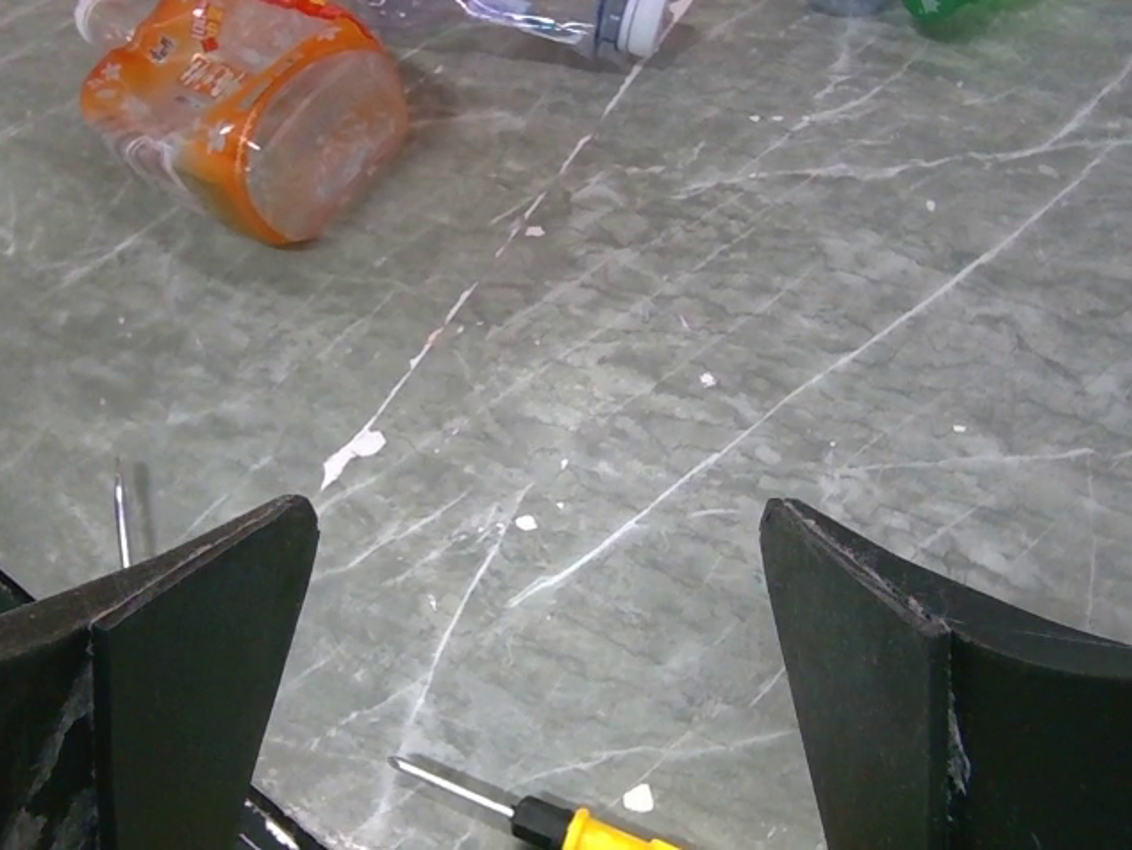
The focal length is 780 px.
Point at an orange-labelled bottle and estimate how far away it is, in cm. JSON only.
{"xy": [240, 91], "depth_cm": 33.9}
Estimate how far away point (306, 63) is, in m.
0.33
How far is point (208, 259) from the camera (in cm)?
38.8
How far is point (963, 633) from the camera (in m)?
0.08
